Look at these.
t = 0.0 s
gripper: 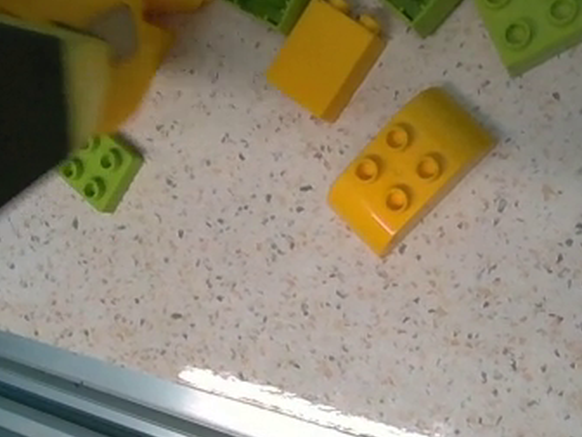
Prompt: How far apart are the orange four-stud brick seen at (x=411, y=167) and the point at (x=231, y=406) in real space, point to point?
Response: around 13.5 cm

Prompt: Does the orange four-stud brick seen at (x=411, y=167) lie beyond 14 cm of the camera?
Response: yes

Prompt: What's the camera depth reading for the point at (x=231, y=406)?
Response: around 30.0 cm

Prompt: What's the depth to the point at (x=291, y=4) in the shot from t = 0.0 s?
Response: around 26.8 cm

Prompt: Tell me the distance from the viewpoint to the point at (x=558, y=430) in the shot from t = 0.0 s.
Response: around 24.2 cm

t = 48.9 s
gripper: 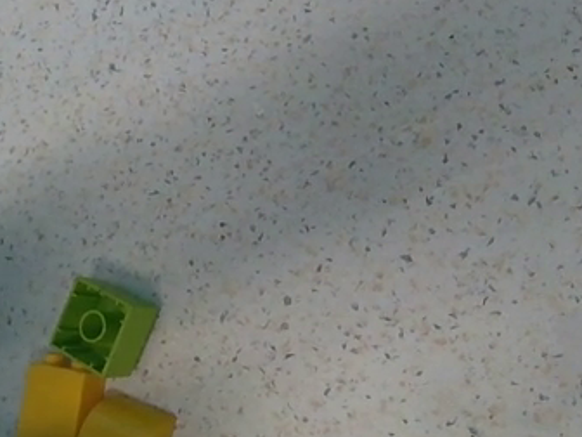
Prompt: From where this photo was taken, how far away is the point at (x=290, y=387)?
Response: around 26.1 cm

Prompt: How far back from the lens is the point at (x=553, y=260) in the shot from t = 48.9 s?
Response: around 23.3 cm

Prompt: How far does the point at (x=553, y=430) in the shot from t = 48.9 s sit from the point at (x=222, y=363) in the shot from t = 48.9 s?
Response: around 12.7 cm

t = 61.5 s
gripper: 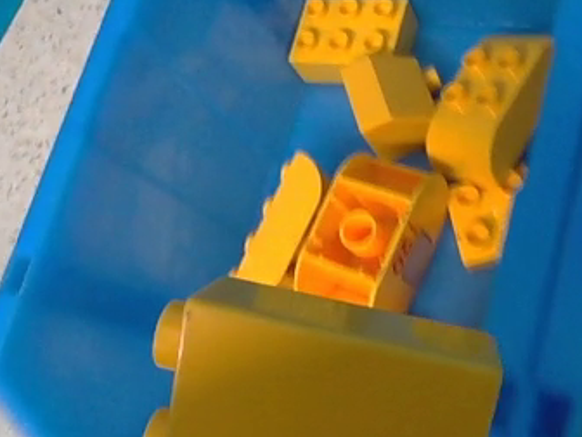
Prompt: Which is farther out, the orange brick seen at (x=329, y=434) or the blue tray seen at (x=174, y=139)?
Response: the blue tray

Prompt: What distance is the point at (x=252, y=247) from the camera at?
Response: around 26.3 cm

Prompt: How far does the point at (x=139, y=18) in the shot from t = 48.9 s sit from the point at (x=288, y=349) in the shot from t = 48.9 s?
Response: around 17.2 cm

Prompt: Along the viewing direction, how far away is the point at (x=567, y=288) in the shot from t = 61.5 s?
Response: around 13.6 cm

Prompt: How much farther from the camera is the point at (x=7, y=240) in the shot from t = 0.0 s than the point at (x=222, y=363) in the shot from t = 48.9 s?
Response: 8.1 cm

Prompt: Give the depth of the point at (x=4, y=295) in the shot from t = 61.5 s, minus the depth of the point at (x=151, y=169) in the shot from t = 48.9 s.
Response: -10.3 cm

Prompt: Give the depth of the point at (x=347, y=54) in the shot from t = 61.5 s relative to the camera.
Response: around 28.9 cm

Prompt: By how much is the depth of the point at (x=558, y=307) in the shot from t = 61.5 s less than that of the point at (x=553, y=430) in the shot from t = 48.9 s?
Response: 8.7 cm

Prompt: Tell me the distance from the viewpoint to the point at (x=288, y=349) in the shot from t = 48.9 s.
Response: around 26.4 cm

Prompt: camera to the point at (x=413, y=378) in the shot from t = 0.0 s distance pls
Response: around 26.5 cm

